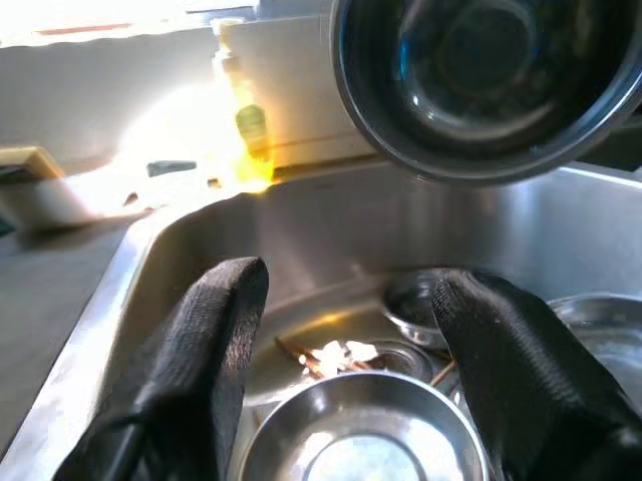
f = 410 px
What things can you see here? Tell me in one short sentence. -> A metal sink with several metal bowls in it, a yellow bottle on the counter behind, and two dark gripper fingers.
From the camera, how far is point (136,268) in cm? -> The camera is separated from point (136,268) by 32.4 cm.
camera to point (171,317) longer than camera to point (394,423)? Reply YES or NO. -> NO
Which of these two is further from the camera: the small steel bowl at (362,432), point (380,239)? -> Of the pair the small steel bowl at (362,432) and point (380,239), the one farther out is point (380,239).
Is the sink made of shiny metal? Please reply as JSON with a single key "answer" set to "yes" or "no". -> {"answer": "yes"}
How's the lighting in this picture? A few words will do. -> Bright, with strong glare at upper left
